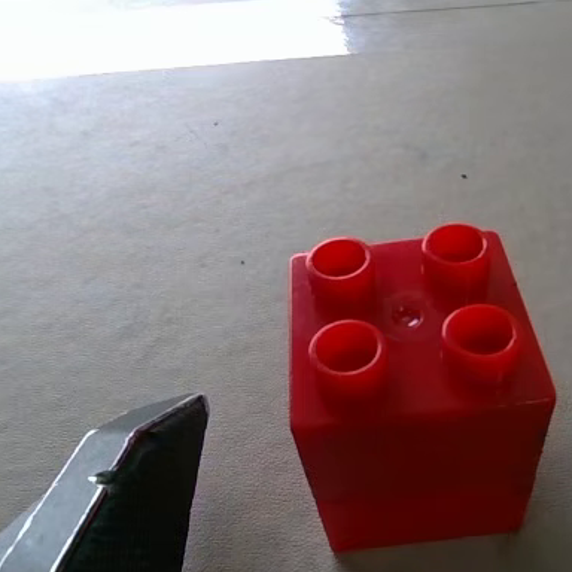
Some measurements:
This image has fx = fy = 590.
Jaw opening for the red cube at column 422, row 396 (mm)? 33 mm
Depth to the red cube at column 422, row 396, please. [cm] 7.6 cm
